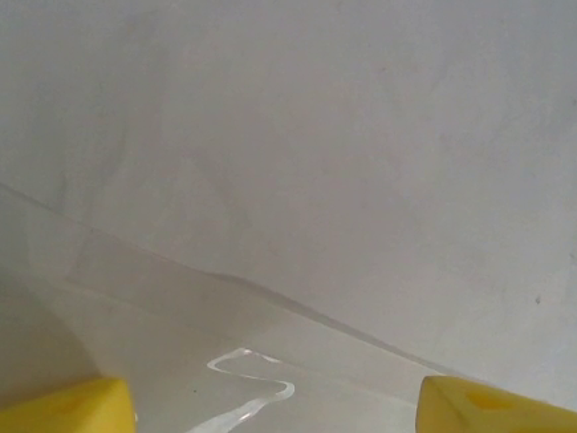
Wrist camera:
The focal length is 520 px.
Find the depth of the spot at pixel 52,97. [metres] 0.078 metres or so.
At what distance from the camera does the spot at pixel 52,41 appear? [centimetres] It's 7.7 centimetres away.
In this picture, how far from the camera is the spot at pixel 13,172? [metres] Around 0.077 metres.
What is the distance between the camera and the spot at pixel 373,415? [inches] 4.8 inches, roughly.
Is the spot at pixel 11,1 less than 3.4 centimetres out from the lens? No
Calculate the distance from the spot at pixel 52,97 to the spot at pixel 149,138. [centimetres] Roughly 1.6 centimetres in a straight line.
